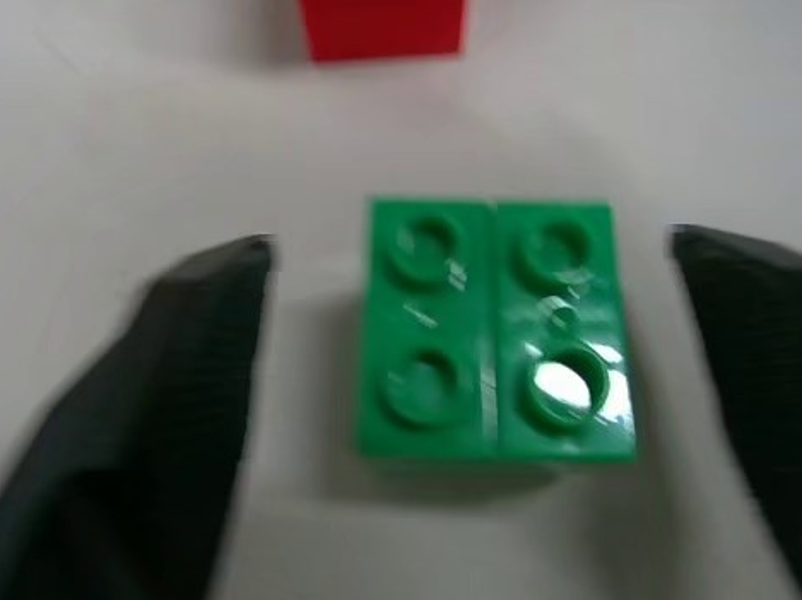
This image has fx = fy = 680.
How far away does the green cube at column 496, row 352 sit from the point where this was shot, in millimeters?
88
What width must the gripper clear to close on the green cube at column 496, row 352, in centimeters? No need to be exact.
3
